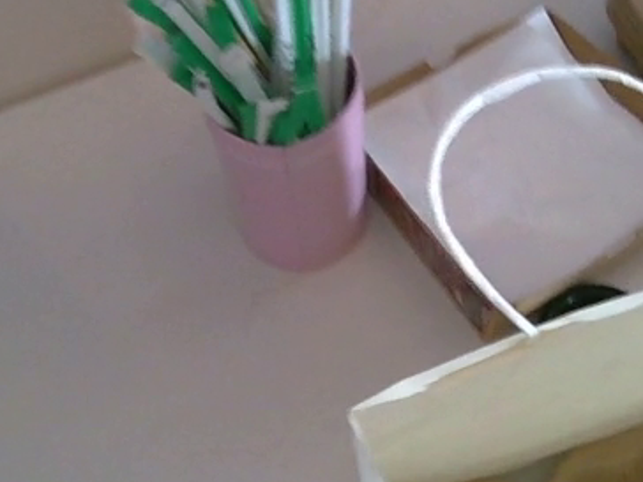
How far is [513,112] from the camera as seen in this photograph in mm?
561

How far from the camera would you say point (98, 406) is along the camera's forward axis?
0.499 meters

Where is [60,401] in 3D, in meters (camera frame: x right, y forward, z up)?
(-0.190, 0.503, -0.117)

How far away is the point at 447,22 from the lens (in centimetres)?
67.3

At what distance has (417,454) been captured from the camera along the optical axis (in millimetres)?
327

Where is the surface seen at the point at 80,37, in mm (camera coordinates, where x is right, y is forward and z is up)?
(-220, 643, 185)

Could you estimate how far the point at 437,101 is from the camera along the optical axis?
1.878 feet

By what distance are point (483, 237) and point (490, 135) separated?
9.1 cm

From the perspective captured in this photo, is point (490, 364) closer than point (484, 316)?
Yes

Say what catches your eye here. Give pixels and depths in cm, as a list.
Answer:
- bag (615, 357): 28.8 cm

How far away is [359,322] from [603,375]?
9.32 inches

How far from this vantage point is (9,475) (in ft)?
1.566

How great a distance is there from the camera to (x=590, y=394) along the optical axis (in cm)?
32.9

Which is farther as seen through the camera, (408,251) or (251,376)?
(408,251)

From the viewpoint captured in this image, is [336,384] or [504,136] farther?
[504,136]

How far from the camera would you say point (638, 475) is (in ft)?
1.380

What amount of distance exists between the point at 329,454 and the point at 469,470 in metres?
0.111

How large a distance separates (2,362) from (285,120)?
0.303 m
